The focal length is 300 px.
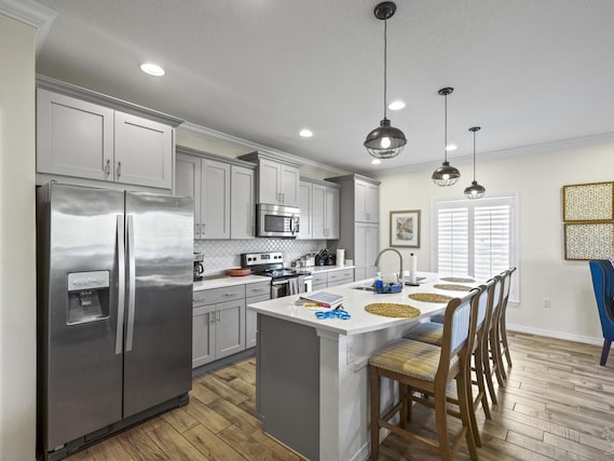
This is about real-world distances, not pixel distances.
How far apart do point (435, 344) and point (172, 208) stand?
2238 mm

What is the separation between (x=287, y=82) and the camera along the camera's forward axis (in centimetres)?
258

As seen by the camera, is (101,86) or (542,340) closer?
(101,86)

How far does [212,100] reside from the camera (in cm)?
296

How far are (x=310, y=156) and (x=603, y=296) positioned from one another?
4.09 m

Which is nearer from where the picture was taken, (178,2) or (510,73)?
(178,2)

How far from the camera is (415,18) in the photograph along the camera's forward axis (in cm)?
177

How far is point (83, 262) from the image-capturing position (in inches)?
79.4

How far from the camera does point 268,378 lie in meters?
2.09

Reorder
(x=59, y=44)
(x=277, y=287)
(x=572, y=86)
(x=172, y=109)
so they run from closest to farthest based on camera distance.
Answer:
(x=59, y=44) → (x=572, y=86) → (x=172, y=109) → (x=277, y=287)

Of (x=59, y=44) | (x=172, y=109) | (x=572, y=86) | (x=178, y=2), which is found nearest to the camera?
(x=178, y=2)

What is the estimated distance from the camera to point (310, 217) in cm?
492

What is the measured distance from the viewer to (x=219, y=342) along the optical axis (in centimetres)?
321

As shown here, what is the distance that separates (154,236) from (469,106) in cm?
312

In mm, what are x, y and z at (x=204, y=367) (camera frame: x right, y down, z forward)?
(-1045, 1403, 3139)

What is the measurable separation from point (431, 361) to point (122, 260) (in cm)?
213

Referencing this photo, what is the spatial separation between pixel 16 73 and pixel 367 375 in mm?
2766

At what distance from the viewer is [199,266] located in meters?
3.53

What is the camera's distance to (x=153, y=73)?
246cm

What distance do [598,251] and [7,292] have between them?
5742 mm

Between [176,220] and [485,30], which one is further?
[176,220]

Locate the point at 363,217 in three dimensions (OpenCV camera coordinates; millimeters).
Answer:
(1025, -236, 5459)

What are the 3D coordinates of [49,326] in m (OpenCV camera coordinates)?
(-1.57, 0.59, 1.91)
